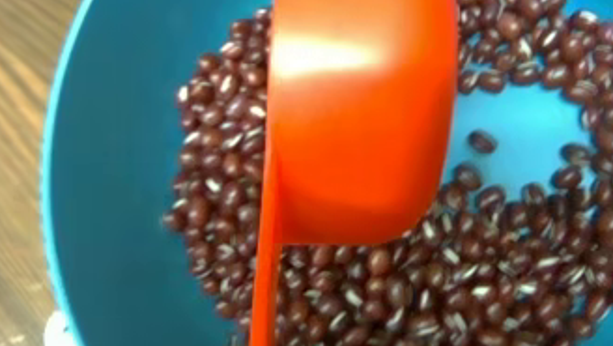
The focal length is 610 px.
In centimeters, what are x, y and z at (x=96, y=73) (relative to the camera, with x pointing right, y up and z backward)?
(-5.2, 2.5, -14.7)

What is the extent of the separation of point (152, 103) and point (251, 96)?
28 millimetres

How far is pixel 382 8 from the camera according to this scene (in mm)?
94

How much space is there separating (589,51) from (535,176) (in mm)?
37

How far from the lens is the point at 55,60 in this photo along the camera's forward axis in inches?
10.38

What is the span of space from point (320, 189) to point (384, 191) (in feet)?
0.034

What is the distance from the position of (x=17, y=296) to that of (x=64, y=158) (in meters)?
0.143

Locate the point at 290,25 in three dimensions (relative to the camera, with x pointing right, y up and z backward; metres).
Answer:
(-0.003, 0.023, -0.093)

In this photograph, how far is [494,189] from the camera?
16.6 centimetres

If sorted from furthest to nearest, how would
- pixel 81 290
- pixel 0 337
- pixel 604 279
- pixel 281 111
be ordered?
pixel 0 337
pixel 604 279
pixel 81 290
pixel 281 111

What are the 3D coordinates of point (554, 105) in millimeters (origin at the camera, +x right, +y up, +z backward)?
(68, 19, -169)

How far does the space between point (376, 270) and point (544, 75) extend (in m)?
0.070

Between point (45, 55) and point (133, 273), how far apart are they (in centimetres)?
15.7

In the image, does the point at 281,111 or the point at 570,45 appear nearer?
the point at 281,111

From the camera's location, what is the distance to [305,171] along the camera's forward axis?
0.313ft

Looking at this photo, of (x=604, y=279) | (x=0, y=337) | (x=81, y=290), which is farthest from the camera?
(x=0, y=337)

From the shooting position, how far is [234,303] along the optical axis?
168mm

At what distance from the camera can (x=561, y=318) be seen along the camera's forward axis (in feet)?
0.531

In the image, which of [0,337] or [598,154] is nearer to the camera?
[598,154]

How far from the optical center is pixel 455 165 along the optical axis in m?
0.171

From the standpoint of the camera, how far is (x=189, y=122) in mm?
171

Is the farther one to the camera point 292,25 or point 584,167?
point 584,167

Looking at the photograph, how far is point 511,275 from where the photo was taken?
161 millimetres
